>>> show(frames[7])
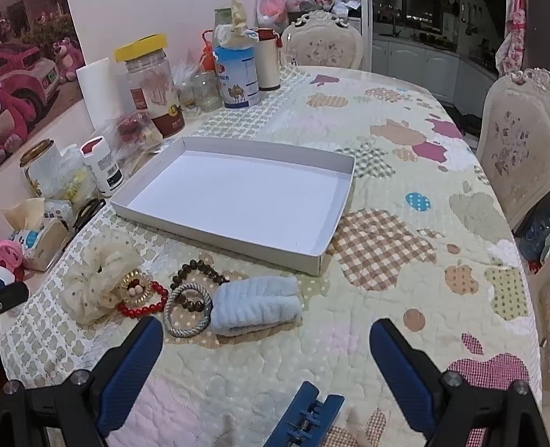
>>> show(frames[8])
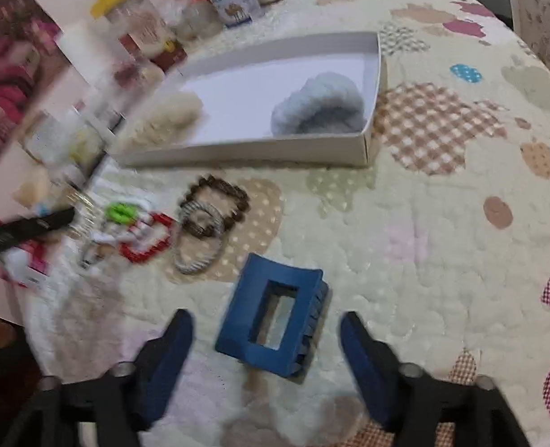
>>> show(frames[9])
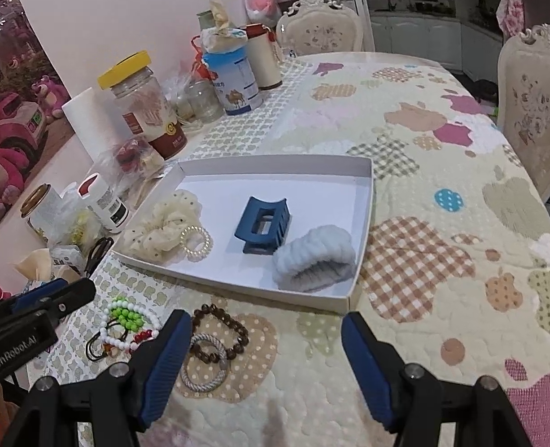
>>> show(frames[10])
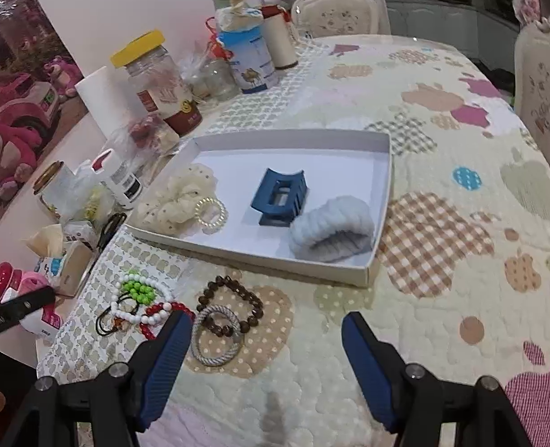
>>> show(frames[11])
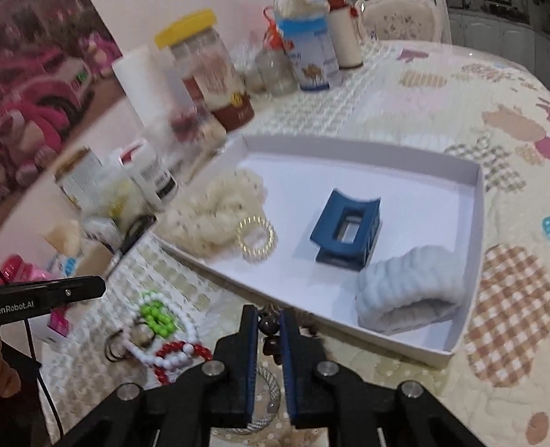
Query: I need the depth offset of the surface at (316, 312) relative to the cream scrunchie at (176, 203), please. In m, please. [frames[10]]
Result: -0.107
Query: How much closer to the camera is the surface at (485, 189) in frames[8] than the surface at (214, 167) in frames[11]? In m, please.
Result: 0.222
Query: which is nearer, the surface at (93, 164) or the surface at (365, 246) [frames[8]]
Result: surface at (365, 246)
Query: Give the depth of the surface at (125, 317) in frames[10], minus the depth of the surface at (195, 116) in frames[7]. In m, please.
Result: -0.387
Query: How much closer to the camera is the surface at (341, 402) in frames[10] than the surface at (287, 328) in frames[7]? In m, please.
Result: 0.075
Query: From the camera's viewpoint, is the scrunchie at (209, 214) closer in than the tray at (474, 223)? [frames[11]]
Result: no
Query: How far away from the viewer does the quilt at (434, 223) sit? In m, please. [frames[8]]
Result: 0.165
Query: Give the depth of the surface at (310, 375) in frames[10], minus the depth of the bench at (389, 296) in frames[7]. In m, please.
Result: -0.067
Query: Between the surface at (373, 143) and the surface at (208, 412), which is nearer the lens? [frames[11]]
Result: surface at (208, 412)
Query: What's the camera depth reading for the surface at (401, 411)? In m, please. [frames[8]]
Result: 0.059
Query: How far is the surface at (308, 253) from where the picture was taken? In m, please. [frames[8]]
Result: 0.187
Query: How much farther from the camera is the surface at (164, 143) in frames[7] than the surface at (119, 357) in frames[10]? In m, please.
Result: 0.312
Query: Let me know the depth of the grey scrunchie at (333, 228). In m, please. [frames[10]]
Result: 0.234
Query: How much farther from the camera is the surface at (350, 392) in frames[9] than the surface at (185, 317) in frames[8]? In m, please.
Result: 0.090
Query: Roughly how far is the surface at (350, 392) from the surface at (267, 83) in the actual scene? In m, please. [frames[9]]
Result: 0.735
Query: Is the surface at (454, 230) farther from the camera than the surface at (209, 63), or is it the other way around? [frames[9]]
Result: surface at (209, 63)
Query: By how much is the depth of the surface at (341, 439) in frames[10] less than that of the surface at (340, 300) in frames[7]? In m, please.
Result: 0.113
